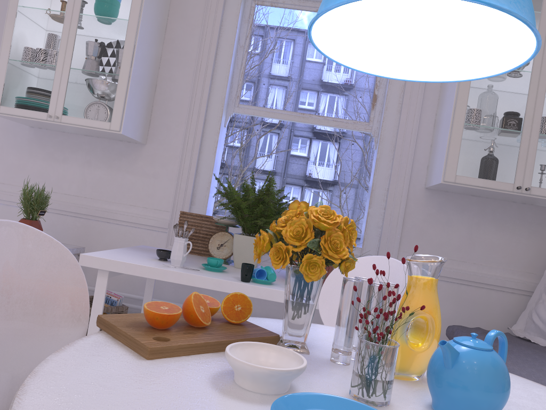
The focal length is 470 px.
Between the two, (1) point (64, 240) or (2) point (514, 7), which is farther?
(1) point (64, 240)

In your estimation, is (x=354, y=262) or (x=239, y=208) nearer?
(x=354, y=262)

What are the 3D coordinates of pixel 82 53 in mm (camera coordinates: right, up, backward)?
(-1099, 877, -2734)

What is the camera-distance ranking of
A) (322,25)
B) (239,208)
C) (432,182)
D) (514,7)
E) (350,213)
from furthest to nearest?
(350,213) → (432,182) → (239,208) → (322,25) → (514,7)

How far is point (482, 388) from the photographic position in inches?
30.8

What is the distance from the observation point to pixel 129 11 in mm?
2716

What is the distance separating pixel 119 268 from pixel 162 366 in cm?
128

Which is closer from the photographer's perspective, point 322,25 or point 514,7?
point 514,7

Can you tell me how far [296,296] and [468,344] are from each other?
38 centimetres

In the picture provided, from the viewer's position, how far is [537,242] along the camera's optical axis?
2.84 meters

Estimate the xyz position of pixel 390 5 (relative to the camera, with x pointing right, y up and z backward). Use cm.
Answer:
(35, 59, -140)

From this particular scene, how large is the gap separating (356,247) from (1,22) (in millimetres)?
2817

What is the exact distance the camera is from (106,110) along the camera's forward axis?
2709 mm

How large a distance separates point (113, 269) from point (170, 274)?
252 mm

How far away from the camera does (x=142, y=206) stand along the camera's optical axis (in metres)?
3.08

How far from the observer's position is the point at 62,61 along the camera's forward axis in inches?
108

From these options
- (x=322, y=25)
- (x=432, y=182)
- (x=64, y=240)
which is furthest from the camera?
(x=64, y=240)

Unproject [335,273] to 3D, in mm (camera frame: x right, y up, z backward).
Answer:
(236, -256, -1783)

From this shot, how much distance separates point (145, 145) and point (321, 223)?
2351 millimetres

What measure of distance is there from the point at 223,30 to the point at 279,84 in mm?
503

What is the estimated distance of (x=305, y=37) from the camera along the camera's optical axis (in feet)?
10.4

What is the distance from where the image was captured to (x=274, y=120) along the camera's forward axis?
6392mm

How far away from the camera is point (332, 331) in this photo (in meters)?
1.34
